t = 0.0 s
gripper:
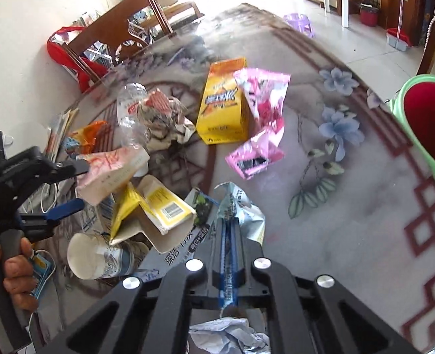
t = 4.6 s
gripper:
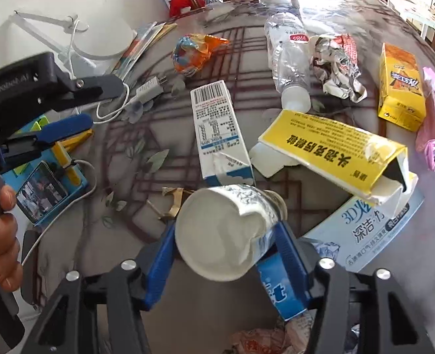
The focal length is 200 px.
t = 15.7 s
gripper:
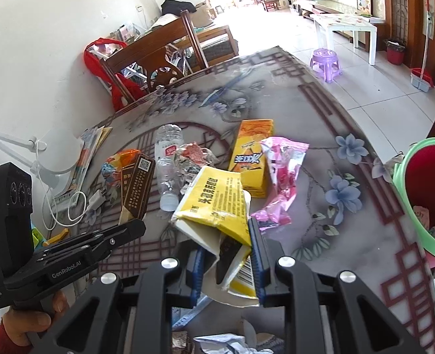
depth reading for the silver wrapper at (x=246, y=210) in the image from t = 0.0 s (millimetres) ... 132
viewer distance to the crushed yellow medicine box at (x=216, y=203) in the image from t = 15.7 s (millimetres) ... 112
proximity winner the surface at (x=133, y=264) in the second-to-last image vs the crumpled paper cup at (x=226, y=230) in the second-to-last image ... surface at (x=133, y=264) in the second-to-last image
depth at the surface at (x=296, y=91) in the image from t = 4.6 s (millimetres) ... 187
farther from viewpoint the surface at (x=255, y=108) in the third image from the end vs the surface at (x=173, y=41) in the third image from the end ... surface at (x=173, y=41) in the third image from the end
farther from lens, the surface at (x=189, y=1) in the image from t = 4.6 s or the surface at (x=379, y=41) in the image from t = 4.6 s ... surface at (x=189, y=1) in the image from t = 4.6 s
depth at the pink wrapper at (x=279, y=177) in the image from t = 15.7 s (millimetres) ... 266
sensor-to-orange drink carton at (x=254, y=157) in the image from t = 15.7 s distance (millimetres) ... 295
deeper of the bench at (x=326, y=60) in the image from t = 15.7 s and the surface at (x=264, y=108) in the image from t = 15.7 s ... bench at (x=326, y=60) in the image from t = 15.7 s
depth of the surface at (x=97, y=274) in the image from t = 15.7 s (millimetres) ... 327
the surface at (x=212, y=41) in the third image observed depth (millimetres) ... 1727
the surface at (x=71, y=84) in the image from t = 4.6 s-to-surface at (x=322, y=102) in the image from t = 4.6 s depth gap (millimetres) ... 121
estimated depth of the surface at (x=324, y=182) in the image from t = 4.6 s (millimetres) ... 172
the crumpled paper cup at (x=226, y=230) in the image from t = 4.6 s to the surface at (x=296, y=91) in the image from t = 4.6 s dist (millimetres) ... 163
